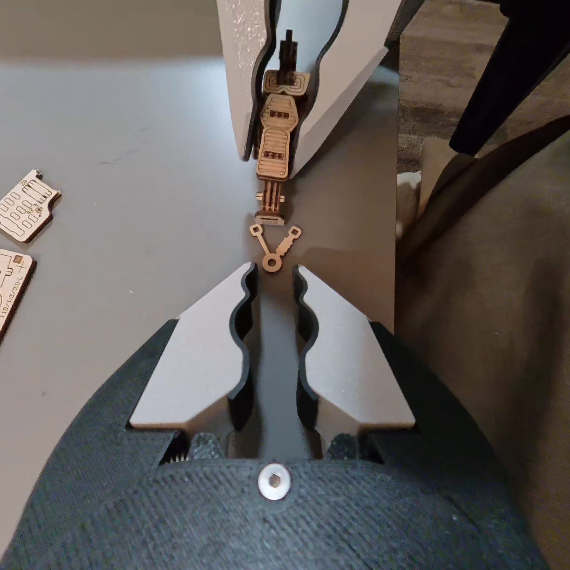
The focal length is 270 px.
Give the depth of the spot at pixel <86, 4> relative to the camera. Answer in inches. About 7.7 in
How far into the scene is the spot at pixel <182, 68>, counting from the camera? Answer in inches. About 7.4 in
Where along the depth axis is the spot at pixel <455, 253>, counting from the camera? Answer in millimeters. About 162 mm
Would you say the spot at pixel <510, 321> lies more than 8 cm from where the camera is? Yes
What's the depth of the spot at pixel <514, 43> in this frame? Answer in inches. About 9.6 in
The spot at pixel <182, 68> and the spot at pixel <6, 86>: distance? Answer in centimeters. About 11.1 cm
